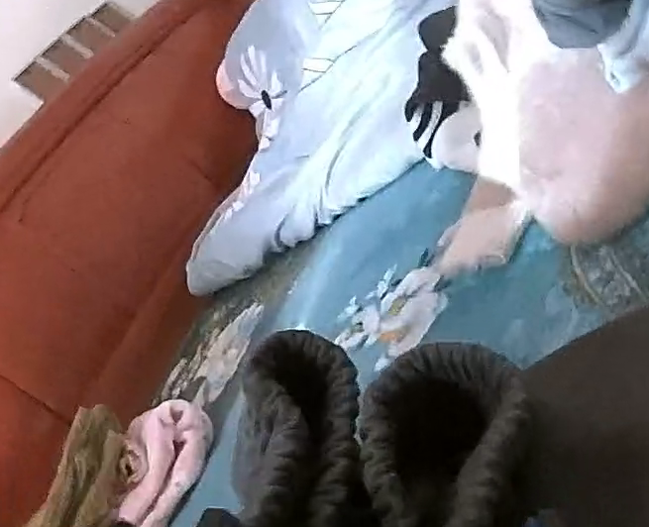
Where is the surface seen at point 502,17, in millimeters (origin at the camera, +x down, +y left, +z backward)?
(-203, -137, -447)

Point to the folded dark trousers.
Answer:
[580,478]

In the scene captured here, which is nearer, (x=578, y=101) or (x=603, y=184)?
(x=603, y=184)

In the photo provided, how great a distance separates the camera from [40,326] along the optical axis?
113.7 centimetres

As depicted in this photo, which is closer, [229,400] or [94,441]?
[94,441]

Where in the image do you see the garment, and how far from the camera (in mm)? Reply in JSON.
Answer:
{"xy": [629, 439], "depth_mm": 159}

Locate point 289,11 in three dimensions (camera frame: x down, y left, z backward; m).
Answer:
(-0.523, 0.078, -1.179)

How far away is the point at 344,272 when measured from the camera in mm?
692

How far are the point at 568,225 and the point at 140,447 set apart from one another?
0.552 metres

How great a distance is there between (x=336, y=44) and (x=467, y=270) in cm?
75.8

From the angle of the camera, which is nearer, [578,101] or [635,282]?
[635,282]

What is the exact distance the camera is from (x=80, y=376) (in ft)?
3.746

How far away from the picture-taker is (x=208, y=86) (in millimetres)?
1567

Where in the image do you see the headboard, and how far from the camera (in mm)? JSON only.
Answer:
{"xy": [64, 280], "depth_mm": 1200}

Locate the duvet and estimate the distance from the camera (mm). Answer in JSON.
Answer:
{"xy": [342, 82], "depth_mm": 1020}

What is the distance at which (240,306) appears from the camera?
104.8cm

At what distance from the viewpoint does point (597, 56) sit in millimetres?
380

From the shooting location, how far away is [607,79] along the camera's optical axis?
35.3 centimetres

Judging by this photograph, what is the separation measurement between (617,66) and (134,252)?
1.143m

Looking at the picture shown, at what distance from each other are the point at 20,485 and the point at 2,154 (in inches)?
29.96

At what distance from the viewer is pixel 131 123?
1.430 m
